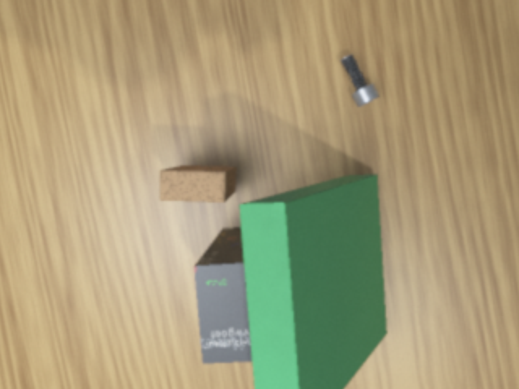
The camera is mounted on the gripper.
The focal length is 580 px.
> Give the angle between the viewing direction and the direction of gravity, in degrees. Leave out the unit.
6
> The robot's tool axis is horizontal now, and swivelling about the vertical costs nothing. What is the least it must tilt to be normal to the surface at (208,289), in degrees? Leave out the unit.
90
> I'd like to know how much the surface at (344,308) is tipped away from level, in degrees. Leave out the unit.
67
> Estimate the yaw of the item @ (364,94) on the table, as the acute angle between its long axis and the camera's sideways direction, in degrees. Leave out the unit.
63
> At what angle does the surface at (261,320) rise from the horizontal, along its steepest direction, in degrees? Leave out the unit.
23
